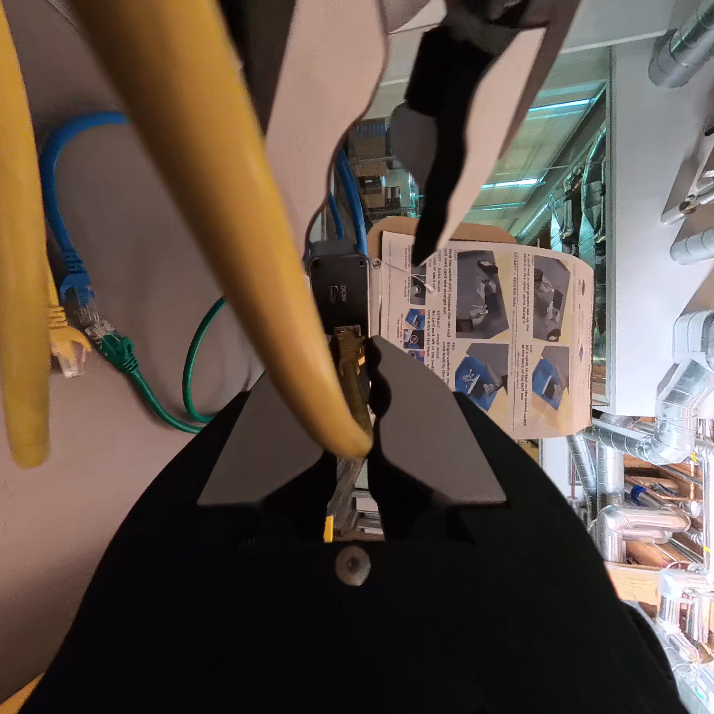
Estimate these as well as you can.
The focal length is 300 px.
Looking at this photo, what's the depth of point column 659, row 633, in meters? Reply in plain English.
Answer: Point column 659, row 633 lies at roughly 2.142m from the camera.
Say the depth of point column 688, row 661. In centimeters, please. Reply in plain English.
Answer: Point column 688, row 661 lies at roughly 190.6cm from the camera.
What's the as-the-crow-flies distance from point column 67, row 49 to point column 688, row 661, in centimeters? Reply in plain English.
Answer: The direct distance between point column 67, row 49 and point column 688, row 661 works out to 355.5cm.
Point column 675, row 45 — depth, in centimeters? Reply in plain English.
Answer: Point column 675, row 45 lies at roughly 210.4cm from the camera.
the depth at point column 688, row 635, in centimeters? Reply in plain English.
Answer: Measured from the camera, point column 688, row 635 is 215.3cm away.
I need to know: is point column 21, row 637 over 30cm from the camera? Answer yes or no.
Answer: No.
